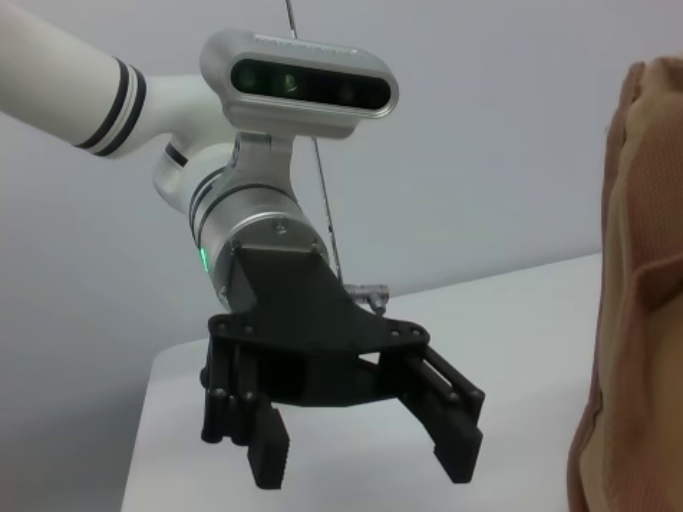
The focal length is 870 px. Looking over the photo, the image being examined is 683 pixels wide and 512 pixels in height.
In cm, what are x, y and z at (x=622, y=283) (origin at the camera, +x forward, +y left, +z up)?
(35.3, -11.3, -1.1)

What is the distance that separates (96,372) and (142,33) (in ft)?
1.07

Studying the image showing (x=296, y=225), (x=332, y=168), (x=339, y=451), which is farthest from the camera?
(x=332, y=168)

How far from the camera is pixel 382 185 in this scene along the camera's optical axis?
844 mm

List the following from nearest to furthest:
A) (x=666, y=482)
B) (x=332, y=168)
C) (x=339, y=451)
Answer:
1. (x=666, y=482)
2. (x=339, y=451)
3. (x=332, y=168)

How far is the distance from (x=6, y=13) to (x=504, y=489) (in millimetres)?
363

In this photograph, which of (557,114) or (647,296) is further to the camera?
(557,114)

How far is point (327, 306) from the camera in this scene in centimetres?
39.7

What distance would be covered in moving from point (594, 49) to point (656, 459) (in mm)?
593

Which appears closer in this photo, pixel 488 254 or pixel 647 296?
pixel 647 296

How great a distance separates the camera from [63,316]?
0.83 m

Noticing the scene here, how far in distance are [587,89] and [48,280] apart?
21.72 inches

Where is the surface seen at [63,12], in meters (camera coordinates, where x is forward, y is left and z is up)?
(0.772, 0.248, 0.218)

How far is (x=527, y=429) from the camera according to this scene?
0.53 metres

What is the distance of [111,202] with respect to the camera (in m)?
0.81

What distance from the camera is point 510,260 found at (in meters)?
0.88

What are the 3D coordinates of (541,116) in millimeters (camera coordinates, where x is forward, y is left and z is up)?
(853, -197, 137)

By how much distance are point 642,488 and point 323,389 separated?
0.425ft

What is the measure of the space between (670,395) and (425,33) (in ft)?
1.80

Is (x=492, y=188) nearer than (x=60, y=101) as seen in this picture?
No

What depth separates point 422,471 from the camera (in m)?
0.50

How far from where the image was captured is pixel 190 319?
0.85 meters

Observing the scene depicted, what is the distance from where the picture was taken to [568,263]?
2.798ft
